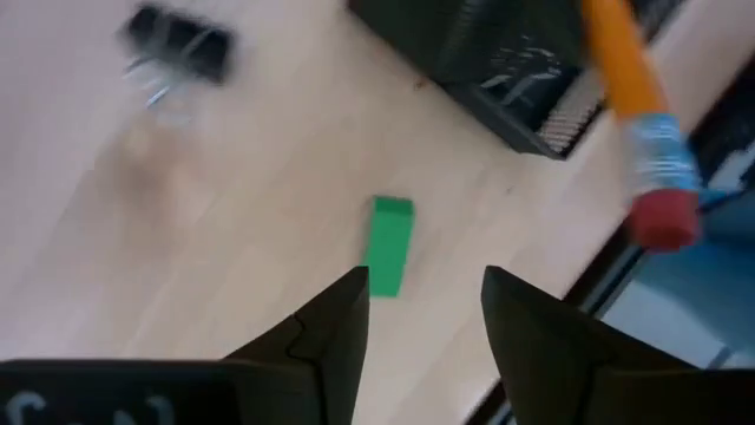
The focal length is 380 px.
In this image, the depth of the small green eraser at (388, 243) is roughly 0.182 metres.
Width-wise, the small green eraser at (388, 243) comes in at 0.021 metres.
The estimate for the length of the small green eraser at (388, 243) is 0.049 metres.
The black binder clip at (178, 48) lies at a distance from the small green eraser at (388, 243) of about 0.117 metres.
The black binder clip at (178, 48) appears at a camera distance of 0.142 metres.
